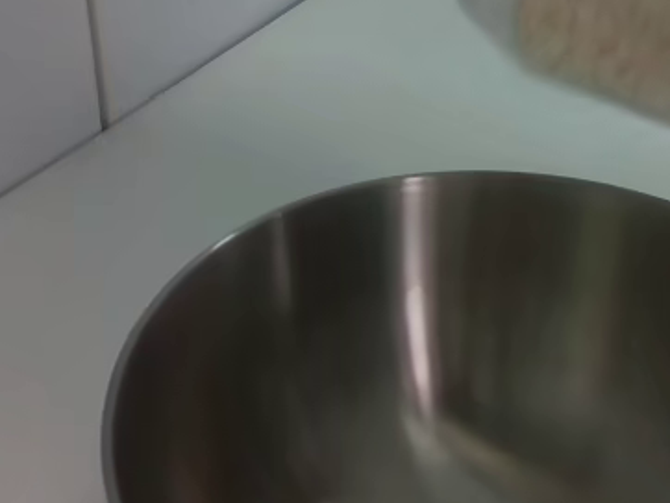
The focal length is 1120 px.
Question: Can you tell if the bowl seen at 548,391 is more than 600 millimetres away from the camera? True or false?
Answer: False

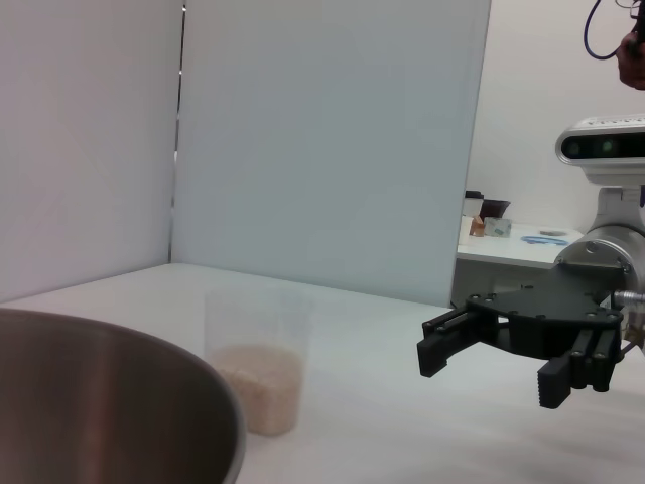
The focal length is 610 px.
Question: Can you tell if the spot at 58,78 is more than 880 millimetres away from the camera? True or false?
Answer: False

